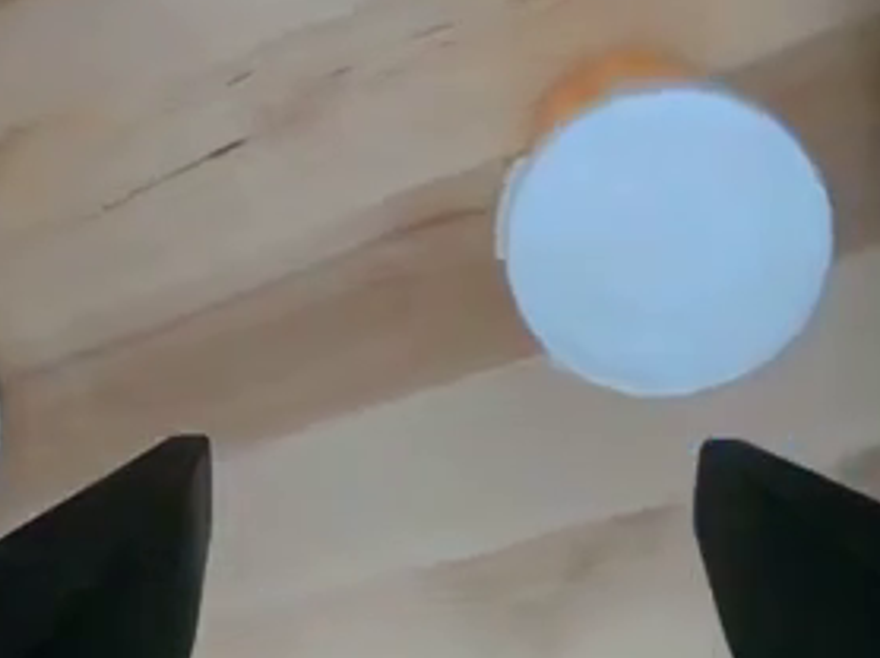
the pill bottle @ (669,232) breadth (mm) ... 48
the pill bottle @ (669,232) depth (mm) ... 146
